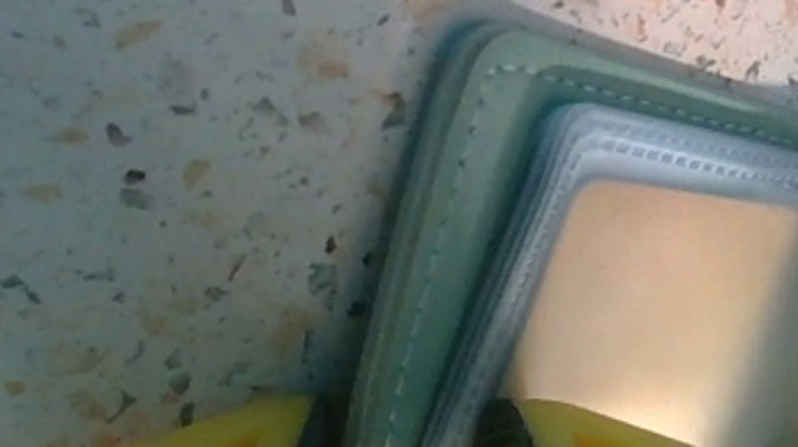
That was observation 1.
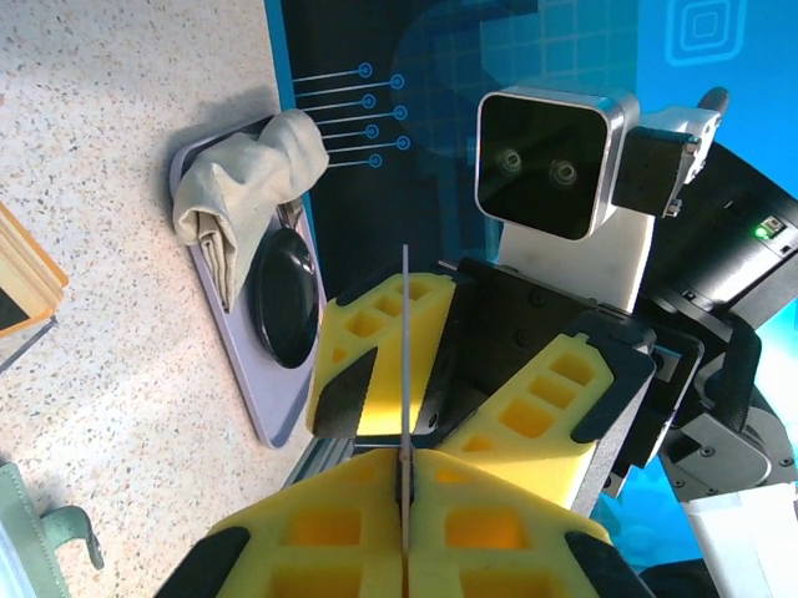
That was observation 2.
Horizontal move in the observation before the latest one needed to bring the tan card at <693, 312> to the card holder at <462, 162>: left.
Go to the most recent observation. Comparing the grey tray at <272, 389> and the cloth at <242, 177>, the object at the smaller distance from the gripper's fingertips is the cloth.
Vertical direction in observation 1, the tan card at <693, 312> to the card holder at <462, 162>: up.
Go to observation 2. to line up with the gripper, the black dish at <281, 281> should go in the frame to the right.
